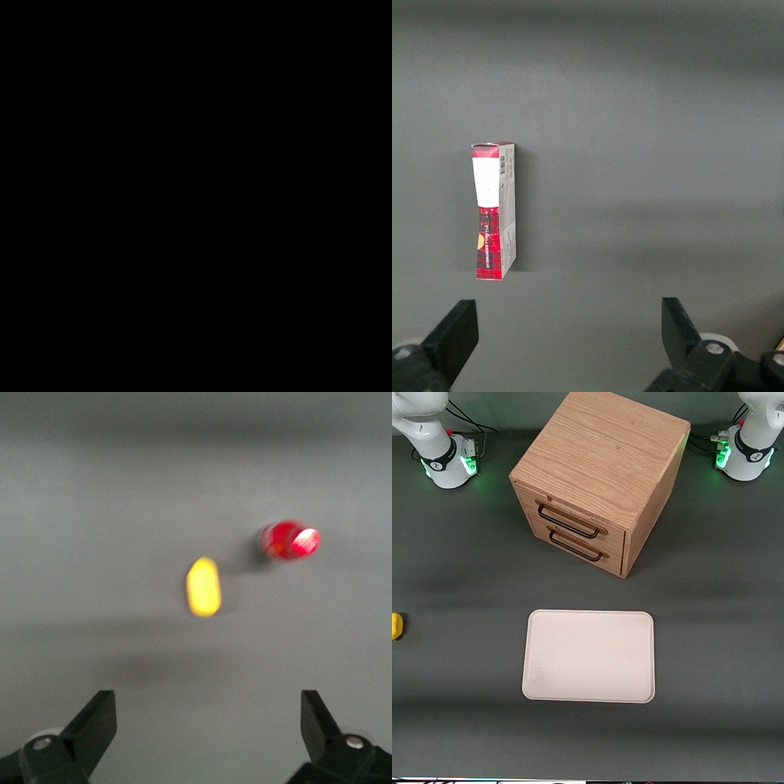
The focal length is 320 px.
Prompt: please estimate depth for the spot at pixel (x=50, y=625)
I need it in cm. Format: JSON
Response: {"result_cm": 51.0}

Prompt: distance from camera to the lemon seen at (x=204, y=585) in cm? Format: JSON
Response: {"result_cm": 45.1}

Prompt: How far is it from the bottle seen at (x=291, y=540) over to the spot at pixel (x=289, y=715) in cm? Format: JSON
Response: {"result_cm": 33.7}

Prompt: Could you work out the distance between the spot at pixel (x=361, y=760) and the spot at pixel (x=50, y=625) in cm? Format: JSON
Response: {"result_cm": 50.7}

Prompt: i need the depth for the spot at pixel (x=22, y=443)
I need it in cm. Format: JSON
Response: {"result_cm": 46.9}

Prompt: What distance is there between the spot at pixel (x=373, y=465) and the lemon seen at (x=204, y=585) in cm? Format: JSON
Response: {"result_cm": 31.7}

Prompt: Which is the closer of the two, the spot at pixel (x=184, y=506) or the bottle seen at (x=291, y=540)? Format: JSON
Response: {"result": "bottle seen at (x=291, y=540)"}

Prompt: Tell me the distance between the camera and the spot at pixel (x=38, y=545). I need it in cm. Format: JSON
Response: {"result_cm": 49.1}

